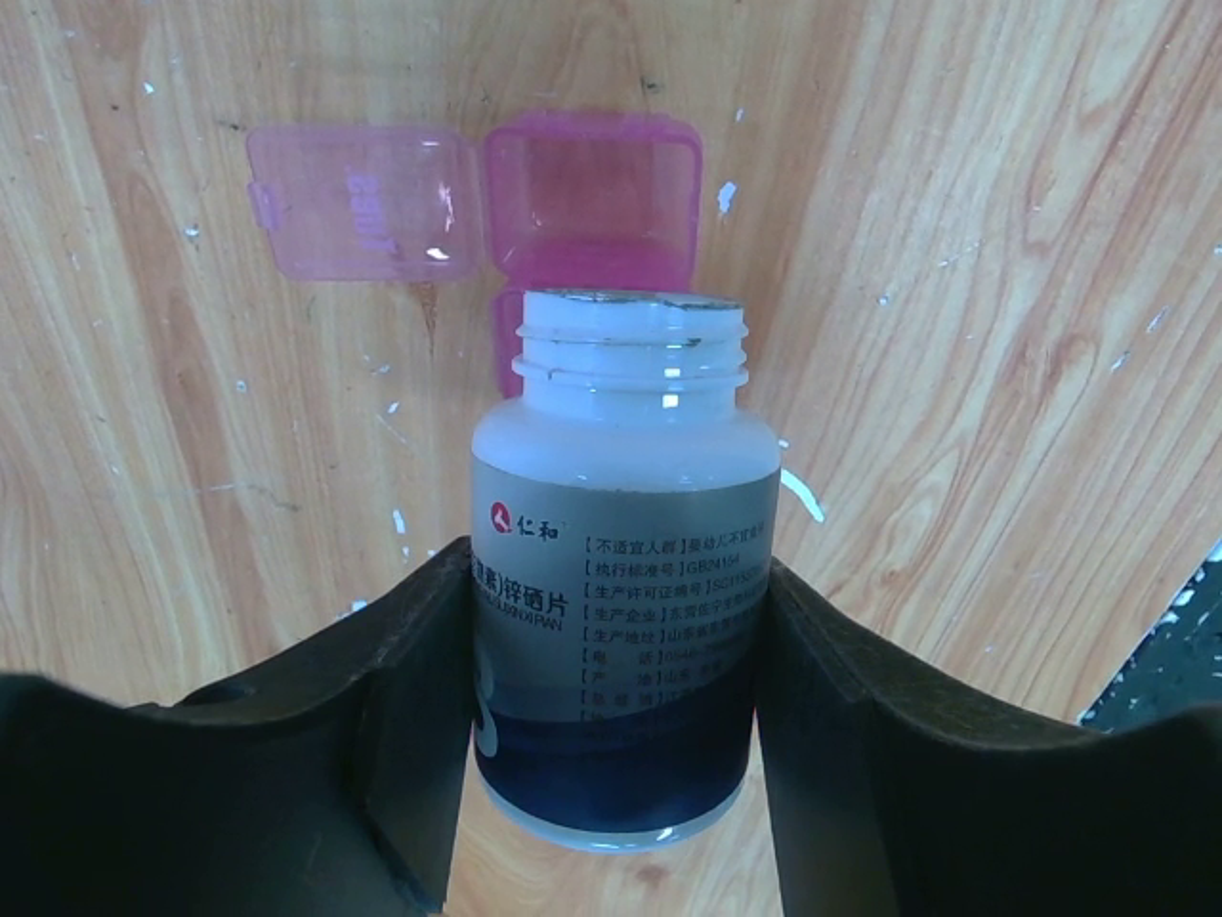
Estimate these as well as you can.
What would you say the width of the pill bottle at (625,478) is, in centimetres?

My estimate is 4.5 centimetres.

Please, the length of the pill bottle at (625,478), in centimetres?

Roughly 8.5 centimetres.

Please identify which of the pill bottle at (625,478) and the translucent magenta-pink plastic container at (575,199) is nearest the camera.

The pill bottle sits closer.

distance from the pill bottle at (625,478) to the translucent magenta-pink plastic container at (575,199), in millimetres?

I get 76 millimetres.

